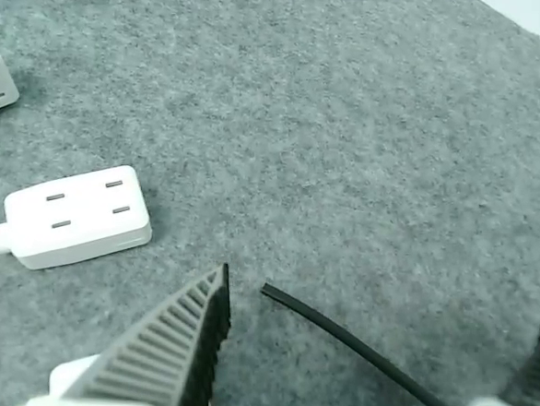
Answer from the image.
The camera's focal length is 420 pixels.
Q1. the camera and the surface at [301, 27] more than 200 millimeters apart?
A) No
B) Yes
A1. B)

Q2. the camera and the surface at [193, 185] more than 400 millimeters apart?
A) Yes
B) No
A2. B)

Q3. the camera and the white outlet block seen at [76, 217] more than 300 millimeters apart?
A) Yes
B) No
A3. B)

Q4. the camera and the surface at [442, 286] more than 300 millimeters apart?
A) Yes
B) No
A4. B)

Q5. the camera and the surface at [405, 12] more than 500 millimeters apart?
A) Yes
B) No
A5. B)

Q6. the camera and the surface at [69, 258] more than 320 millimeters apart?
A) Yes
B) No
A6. B)

